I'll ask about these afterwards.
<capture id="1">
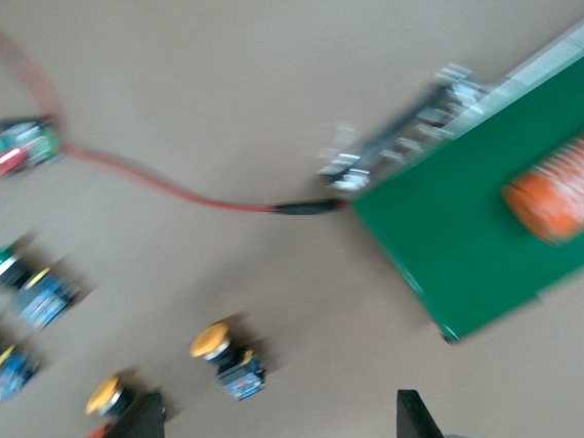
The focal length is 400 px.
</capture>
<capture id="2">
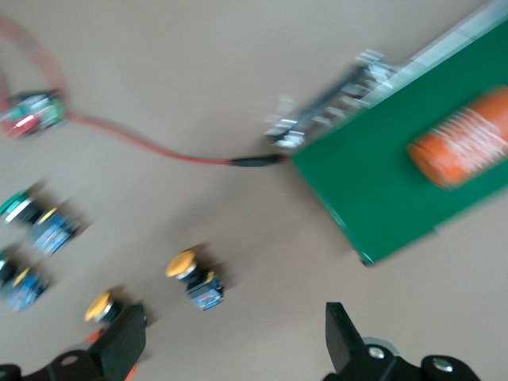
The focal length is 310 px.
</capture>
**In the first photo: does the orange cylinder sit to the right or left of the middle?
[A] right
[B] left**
A

